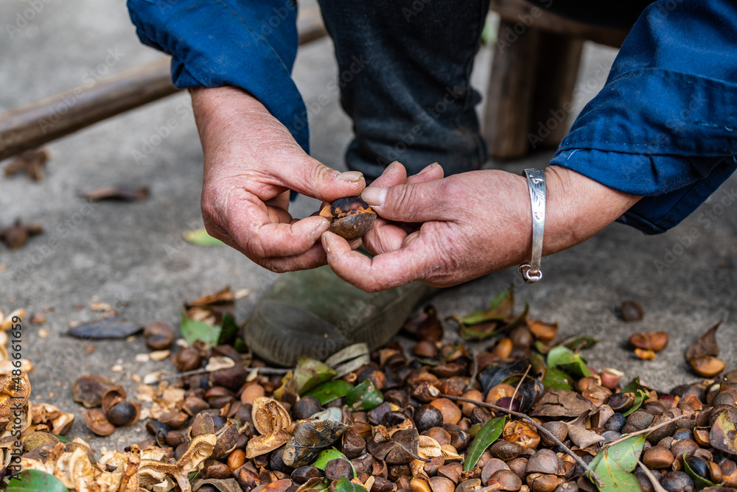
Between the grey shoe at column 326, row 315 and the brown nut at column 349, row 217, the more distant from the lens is the grey shoe.
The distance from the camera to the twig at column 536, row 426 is 51cm.
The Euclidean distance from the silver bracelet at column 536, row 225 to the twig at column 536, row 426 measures 12cm.
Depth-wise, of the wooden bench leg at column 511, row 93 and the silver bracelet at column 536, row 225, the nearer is the silver bracelet.
